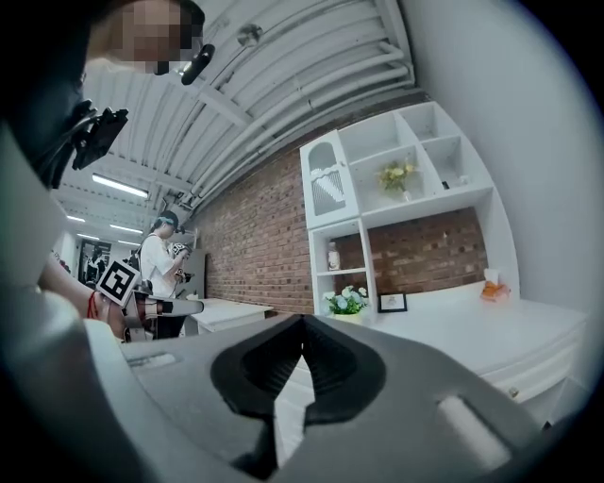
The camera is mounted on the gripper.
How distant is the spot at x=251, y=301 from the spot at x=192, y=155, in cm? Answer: 242.4 cm
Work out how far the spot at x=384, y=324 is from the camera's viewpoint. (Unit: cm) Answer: 51.6 cm
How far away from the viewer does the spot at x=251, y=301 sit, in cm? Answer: 140.9 cm
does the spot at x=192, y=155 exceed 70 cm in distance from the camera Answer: Yep
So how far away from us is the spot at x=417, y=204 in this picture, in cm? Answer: 54.7 cm
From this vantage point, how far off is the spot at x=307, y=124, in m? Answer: 1.297 m
